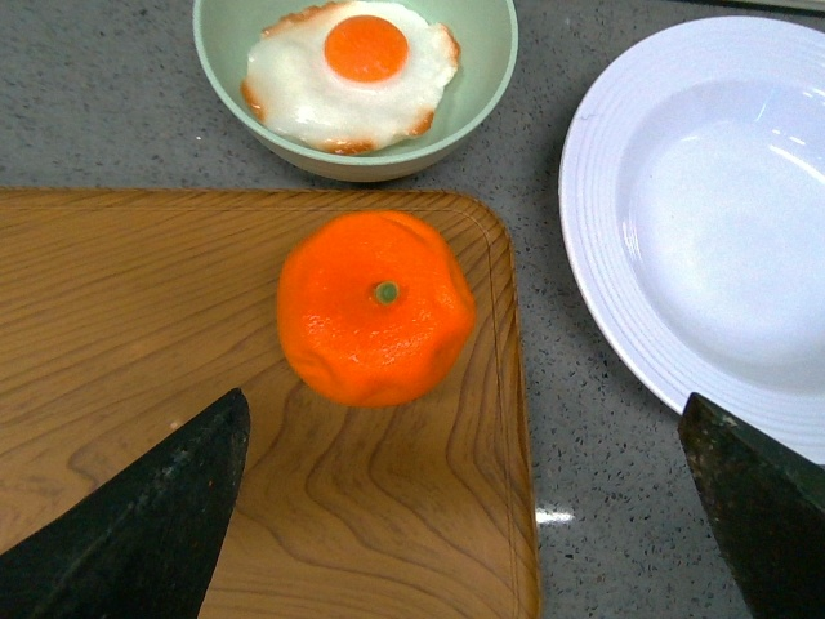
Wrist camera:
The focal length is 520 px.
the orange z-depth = 0.17 m.
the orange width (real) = 0.07 m.
